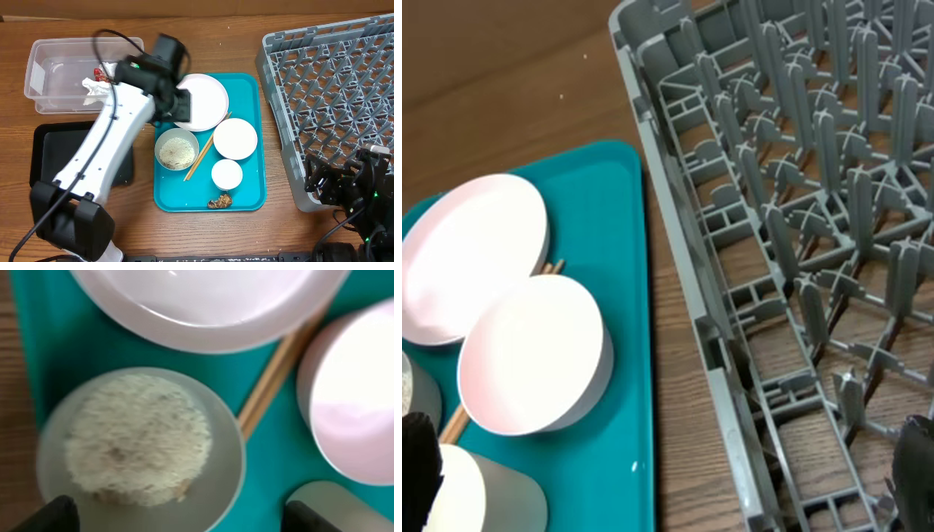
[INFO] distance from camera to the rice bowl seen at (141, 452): 25.0 centimetres
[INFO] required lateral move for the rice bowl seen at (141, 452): Left
